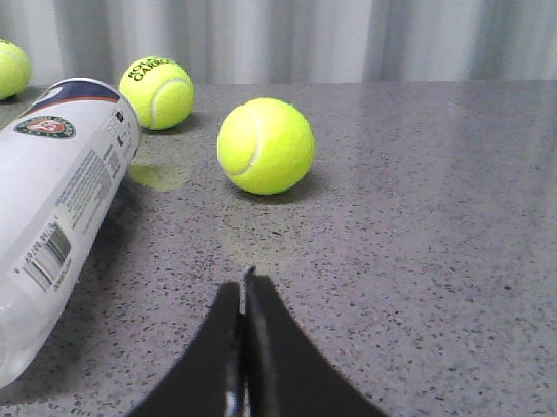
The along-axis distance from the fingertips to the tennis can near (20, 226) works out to 7.9 cm.
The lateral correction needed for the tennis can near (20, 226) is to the left.
